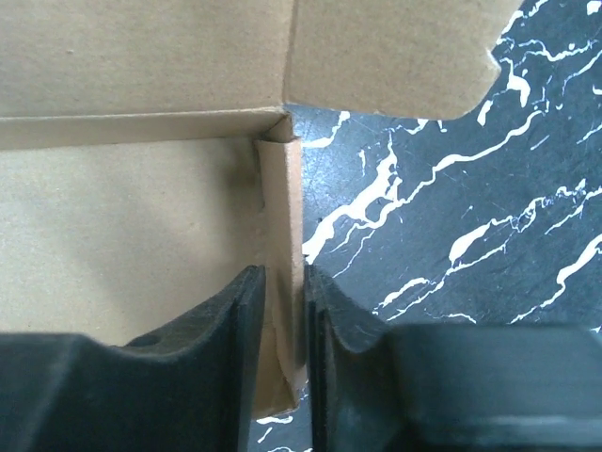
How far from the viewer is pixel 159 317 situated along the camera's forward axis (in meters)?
0.17

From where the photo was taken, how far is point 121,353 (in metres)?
0.03

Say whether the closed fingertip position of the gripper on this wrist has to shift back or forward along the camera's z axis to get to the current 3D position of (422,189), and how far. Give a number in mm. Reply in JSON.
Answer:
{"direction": "forward", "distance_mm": 28}

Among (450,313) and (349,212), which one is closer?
(349,212)

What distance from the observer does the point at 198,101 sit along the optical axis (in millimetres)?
122

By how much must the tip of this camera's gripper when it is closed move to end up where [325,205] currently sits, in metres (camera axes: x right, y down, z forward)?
(0.019, -0.028, 0.021)

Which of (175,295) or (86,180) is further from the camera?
(175,295)

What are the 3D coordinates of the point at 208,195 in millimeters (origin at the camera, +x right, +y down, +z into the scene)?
(-39, -14, 155)

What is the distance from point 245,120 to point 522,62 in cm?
13.4

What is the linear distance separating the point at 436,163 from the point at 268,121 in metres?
0.09

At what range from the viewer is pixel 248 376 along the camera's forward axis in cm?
9.8

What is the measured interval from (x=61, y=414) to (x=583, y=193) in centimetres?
24.2

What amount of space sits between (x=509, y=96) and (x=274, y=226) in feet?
0.42

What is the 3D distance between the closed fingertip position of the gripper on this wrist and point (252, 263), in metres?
0.02

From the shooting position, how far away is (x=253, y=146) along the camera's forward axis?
154mm

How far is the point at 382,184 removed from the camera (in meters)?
0.17

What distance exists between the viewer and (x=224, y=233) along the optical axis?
16.1 centimetres

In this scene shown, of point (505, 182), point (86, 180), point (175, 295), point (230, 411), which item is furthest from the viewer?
point (505, 182)

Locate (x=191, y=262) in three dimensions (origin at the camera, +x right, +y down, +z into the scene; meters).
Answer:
(-0.048, 0.014, 0.162)

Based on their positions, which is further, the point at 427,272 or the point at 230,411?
the point at 427,272

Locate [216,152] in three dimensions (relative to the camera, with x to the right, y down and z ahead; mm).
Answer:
(-35, -32, 151)

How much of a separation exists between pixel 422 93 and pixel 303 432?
182 mm

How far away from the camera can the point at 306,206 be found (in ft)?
0.55

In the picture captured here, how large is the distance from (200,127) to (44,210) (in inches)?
2.79

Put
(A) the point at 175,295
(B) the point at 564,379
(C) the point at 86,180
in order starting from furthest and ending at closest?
(A) the point at 175,295, (C) the point at 86,180, (B) the point at 564,379

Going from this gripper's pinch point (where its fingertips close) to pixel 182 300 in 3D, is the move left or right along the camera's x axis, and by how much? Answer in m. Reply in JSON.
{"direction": "left", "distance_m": 0.046}

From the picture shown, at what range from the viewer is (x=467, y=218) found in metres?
0.19
